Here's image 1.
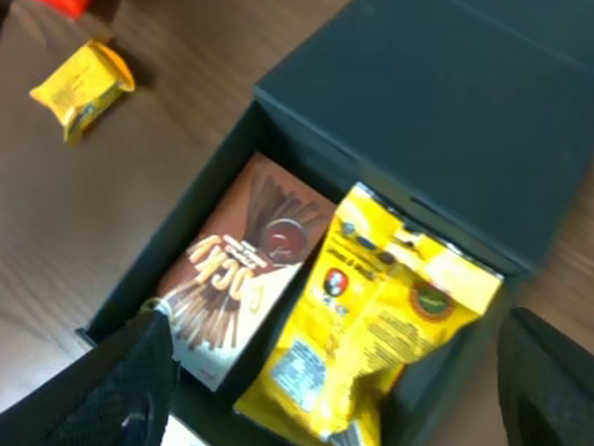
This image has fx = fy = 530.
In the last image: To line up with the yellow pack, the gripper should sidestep left.
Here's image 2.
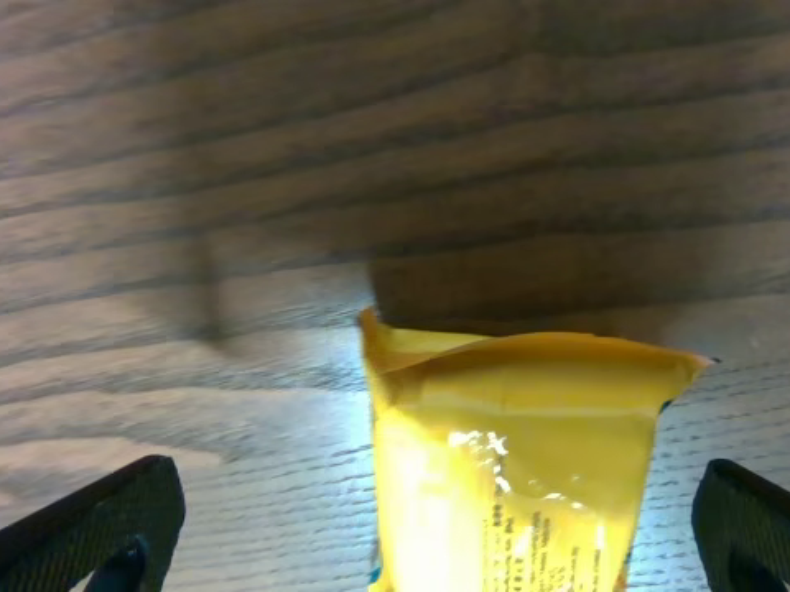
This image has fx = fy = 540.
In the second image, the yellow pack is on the right.
